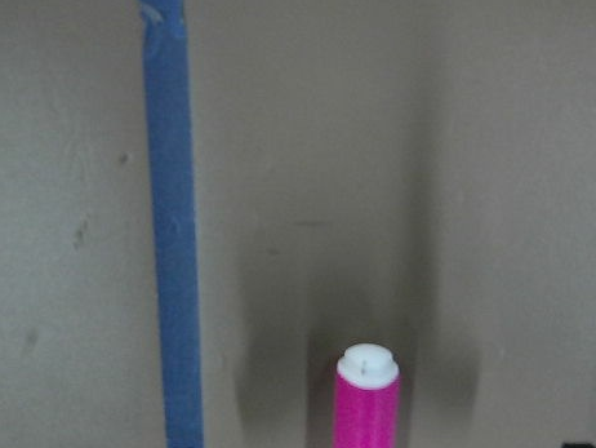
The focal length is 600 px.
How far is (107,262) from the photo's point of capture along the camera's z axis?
0.14 m

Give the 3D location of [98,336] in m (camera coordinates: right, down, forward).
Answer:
(-0.048, 0.027, 0.146)

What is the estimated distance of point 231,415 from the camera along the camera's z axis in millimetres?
151

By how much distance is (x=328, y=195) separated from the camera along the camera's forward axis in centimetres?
13.6

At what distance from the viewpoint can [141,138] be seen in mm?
133

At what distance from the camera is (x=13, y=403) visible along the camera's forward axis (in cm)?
15.1

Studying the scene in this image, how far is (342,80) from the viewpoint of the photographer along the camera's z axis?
129mm

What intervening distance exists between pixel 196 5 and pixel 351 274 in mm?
67

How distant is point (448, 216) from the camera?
0.449 ft

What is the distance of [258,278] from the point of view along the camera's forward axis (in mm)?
141

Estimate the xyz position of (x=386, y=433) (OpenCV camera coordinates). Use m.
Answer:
(0.022, 0.052, 0.146)

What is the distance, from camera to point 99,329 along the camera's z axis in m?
0.14

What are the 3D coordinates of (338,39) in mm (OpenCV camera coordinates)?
(9, -39, 127)

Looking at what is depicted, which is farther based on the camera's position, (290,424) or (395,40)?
(290,424)

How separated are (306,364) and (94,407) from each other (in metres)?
0.05

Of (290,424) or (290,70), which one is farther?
(290,424)

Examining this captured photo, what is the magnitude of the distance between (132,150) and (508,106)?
0.08m

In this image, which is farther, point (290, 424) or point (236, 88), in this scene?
point (290, 424)

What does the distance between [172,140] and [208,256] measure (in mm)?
28

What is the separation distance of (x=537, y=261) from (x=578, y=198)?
0.057ft

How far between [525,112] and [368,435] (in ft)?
0.28
